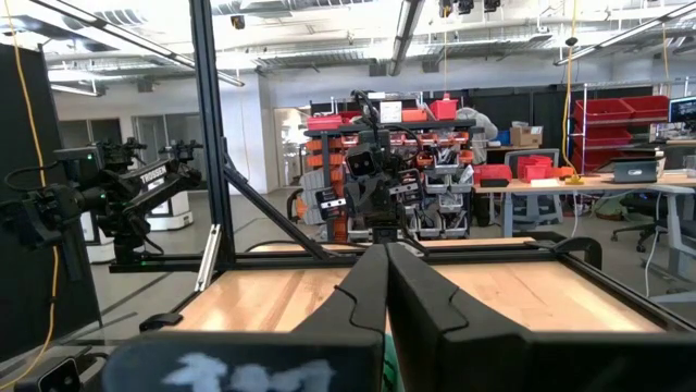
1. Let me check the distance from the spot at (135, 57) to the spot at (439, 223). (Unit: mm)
My estimate is 4552 millimeters.
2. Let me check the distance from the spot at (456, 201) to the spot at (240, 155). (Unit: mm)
My estimate is 3477 millimeters.
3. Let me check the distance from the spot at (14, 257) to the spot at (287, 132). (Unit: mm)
My estimate is 3391 millimeters.
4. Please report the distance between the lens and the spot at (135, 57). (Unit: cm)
The spot at (135, 57) sits about 457.9 centimeters away.
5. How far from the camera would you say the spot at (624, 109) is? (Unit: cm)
That's 354.8 centimeters.
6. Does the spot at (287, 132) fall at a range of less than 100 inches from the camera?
nope
